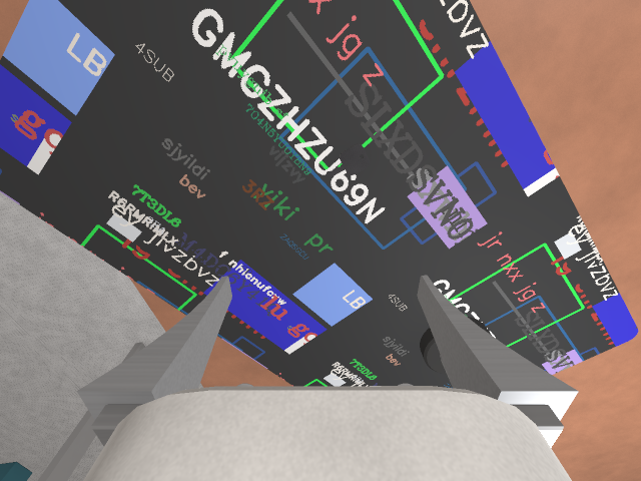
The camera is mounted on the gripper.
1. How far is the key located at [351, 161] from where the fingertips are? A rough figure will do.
Roughly 0.17 meters.
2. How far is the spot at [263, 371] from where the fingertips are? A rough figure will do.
Roughly 0.34 meters.
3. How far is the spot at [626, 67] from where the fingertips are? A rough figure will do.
Roughly 0.32 meters.
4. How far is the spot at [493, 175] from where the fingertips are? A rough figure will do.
Roughly 0.24 meters.
